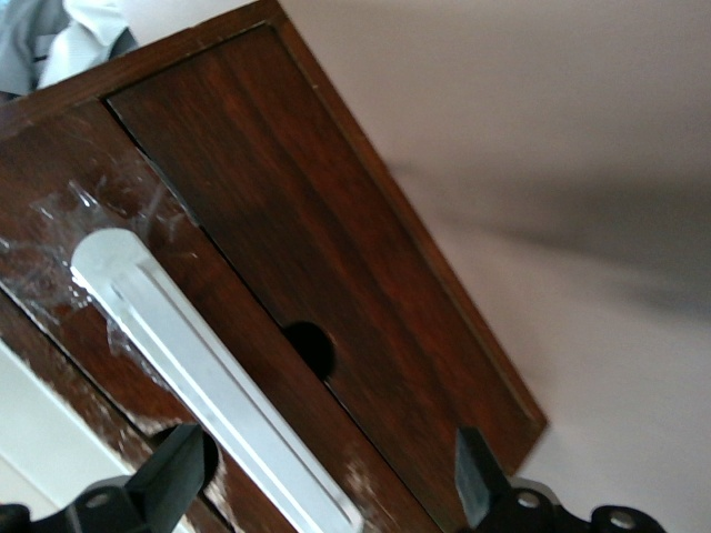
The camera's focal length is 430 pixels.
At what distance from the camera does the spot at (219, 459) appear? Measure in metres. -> about 0.221 meters
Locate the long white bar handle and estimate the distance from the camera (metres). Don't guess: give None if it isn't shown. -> (212, 384), 0.202 meters
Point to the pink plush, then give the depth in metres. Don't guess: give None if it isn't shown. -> None
